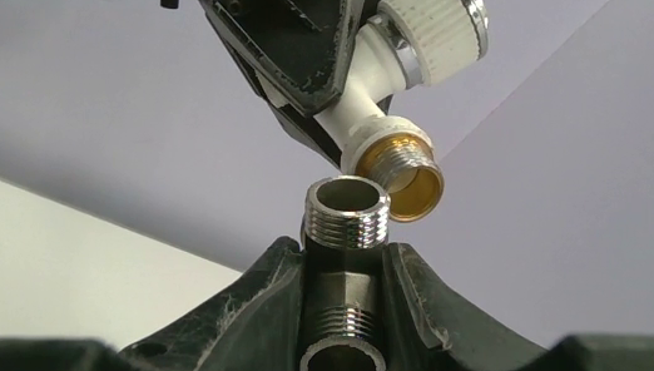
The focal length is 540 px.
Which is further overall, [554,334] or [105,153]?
[105,153]

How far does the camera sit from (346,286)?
12.5 centimetres

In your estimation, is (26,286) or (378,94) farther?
(26,286)

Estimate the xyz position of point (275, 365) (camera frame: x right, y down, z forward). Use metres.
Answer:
(-0.009, 0.030, 0.092)

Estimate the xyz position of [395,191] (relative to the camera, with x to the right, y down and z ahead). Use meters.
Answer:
(0.020, 0.002, 0.160)

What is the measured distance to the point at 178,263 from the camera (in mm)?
850

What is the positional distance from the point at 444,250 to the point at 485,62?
0.315 metres

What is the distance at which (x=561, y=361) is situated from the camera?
0.034 meters

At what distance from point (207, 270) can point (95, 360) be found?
2.885ft

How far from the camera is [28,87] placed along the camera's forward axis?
0.693m

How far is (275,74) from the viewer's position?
0.190 meters

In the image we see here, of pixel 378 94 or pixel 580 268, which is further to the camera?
pixel 580 268

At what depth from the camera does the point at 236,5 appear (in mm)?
220

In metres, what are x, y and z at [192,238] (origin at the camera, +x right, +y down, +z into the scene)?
(-0.229, 0.091, 0.936)

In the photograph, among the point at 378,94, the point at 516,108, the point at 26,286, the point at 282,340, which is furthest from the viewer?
the point at 516,108

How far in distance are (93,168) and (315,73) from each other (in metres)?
0.697

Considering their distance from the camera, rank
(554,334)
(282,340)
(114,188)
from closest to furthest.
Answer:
(282,340) → (554,334) → (114,188)

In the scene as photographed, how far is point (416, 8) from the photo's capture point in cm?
18.6

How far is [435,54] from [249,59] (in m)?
0.070

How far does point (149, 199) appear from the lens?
85.9 cm

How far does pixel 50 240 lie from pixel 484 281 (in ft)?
2.002

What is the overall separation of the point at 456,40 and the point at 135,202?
0.756m

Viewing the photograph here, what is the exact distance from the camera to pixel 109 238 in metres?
0.782
